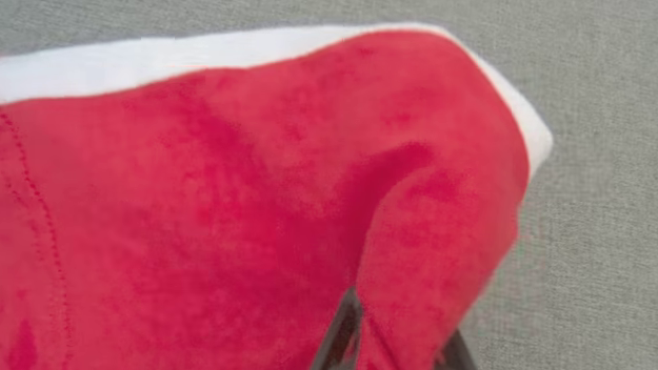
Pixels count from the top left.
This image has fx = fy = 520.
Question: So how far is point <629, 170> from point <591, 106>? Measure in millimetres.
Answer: 37 millimeters.

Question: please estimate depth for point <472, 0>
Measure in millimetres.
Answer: 266 millimeters.

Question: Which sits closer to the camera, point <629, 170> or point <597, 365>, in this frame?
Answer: Point <597, 365>.

